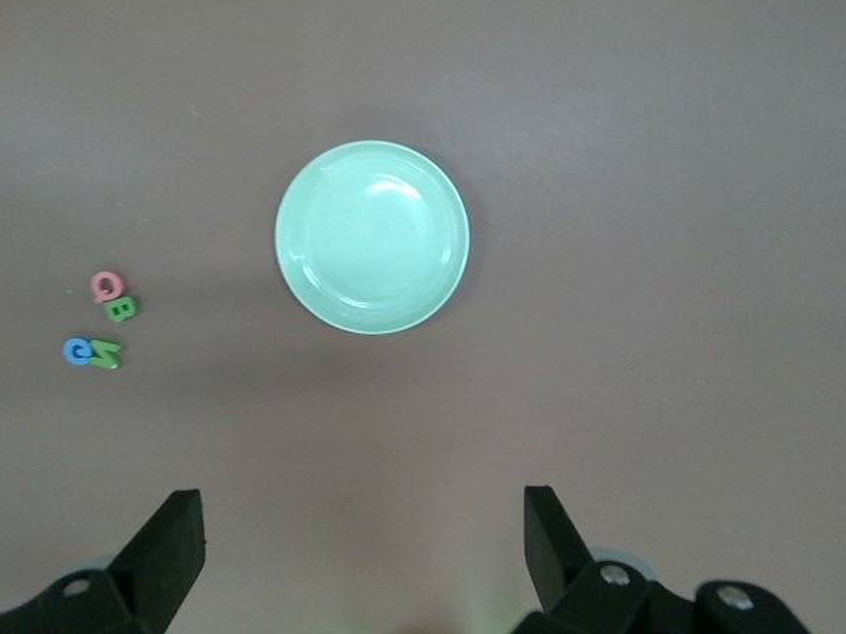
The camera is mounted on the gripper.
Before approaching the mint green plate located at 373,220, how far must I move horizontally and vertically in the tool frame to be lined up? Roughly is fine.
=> Left 0.01 m, then up 0.09 m.
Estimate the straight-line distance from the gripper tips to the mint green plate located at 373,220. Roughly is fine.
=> 0.44 m.
